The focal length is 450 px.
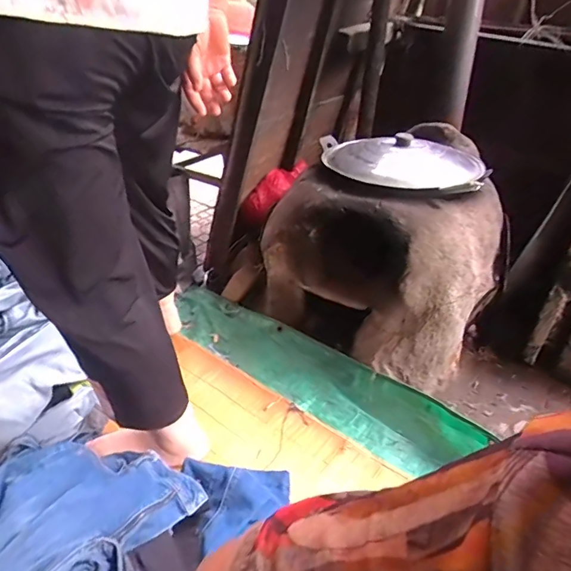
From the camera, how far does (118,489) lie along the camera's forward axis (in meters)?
0.65

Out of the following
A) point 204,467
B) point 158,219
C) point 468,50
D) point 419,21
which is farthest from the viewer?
point 419,21

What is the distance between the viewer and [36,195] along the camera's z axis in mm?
500

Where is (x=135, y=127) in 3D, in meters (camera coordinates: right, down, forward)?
(-0.204, -0.216, 0.617)

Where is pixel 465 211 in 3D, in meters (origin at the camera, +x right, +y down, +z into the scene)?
(0.390, -0.160, 0.983)

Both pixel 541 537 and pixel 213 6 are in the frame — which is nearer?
pixel 541 537

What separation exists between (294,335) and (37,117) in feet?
2.71

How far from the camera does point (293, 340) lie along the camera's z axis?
1160 millimetres

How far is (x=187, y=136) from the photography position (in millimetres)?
1327

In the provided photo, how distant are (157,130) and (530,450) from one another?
64.7 cm

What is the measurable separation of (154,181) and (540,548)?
752 millimetres

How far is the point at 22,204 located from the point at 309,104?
3.302 feet

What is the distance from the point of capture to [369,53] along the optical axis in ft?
4.27

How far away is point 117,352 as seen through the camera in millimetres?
656

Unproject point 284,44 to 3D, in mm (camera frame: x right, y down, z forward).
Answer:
(-2, -542, 1018)

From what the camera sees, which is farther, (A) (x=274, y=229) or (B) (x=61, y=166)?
(A) (x=274, y=229)

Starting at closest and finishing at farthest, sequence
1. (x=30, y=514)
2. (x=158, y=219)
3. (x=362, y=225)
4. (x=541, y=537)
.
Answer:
(x=541, y=537)
(x=30, y=514)
(x=158, y=219)
(x=362, y=225)

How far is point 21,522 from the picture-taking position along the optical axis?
0.59 metres

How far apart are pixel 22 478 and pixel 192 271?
82.4cm

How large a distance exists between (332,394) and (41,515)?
2.046 feet

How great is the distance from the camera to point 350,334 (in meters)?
1.14

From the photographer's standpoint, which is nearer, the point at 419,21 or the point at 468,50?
the point at 468,50

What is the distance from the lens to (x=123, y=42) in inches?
16.81
